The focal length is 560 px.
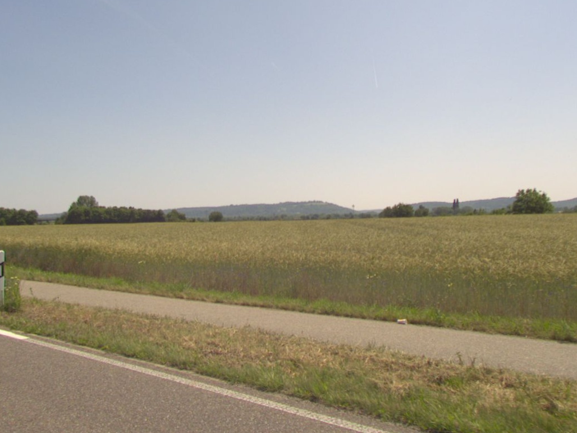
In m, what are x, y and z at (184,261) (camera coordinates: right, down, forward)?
(-3.17, 1.35, 16.82)

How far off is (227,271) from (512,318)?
827 cm

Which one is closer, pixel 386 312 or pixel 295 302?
pixel 386 312

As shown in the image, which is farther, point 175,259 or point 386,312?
point 175,259

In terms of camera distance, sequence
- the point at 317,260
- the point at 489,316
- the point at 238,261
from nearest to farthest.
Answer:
1. the point at 489,316
2. the point at 317,260
3. the point at 238,261

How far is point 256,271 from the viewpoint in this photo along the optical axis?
15.4 meters

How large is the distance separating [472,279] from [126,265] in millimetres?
11373

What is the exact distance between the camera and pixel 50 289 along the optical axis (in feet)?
53.3

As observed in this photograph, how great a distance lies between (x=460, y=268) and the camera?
461 inches

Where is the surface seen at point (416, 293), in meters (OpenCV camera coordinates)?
(2.85, 1.69, 12.78)

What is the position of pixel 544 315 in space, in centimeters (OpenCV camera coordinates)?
(467, 176, 1054)

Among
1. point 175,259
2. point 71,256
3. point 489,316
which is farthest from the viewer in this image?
point 71,256

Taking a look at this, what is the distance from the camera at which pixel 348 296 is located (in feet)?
43.9

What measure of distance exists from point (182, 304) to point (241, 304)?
1.46m

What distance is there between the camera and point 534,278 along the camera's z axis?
36.6 feet

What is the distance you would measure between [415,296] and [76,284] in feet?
33.7

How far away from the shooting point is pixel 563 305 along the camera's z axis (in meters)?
10.7

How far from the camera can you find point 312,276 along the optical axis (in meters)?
14.1

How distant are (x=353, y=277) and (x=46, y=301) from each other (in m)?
7.36

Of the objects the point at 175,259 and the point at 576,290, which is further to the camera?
the point at 175,259

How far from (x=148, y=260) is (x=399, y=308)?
961 cm

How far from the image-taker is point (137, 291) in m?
15.3

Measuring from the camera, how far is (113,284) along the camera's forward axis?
1633 cm
